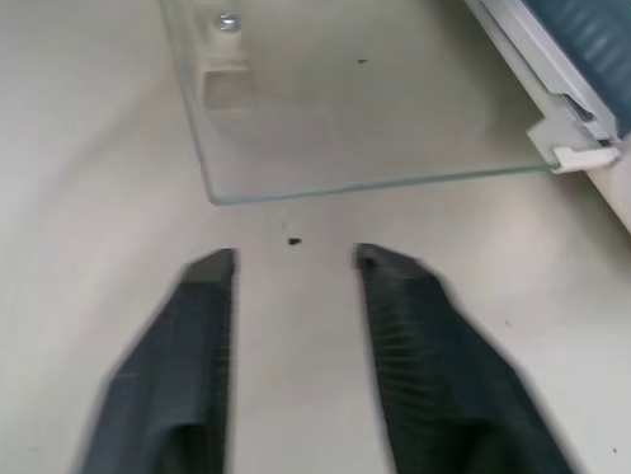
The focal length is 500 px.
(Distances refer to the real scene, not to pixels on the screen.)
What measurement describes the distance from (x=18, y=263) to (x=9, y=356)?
0.092 feet

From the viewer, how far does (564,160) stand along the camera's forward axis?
173mm

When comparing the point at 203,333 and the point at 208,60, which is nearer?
the point at 203,333

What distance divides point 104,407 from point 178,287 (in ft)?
0.069

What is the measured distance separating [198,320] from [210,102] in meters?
0.126

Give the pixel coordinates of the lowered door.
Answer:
(347, 81)

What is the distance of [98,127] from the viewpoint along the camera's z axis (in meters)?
0.168

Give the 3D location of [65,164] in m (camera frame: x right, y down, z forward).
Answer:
(-0.083, -0.024, 0.160)

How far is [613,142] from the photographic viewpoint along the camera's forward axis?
178mm

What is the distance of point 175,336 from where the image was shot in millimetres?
67

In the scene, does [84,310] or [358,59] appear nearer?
[84,310]

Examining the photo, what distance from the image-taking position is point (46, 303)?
13.7 centimetres

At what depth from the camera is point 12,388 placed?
0.403 ft

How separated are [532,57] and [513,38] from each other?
0.012 m

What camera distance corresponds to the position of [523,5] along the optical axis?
0.653 feet

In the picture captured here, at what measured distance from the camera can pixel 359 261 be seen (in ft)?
0.321

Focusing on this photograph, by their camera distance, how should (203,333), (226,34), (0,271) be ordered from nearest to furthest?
(203,333)
(0,271)
(226,34)

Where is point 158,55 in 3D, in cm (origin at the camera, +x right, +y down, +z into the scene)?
(-6.1, -7.0, 18.7)
